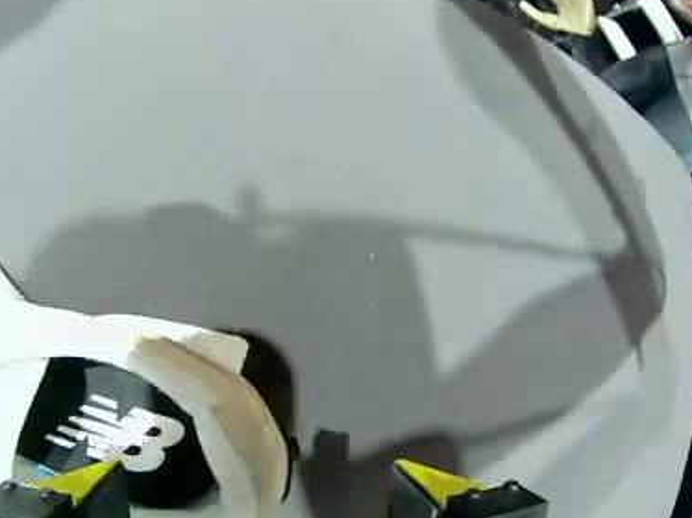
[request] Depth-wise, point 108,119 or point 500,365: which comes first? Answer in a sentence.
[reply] Between point 108,119 and point 500,365, the lens is nearest to point 108,119.
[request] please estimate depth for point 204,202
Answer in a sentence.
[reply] The camera sees point 204,202 at a depth of 199 millimeters.
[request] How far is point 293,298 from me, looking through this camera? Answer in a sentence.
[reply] From the lens, point 293,298 is about 209 millimeters away.
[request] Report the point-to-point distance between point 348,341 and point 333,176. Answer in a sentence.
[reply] A straight line from point 348,341 to point 333,176 would be 95 millimeters long.
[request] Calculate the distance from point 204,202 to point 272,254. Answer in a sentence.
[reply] The Euclidean distance from point 204,202 to point 272,254 measures 46 millimeters.
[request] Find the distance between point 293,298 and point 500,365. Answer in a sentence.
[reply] Measured in 3D, the distance from point 293,298 to point 500,365 is 155 millimeters.
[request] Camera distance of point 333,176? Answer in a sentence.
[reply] By my estimate, point 333,176 is 227 millimeters from the camera.
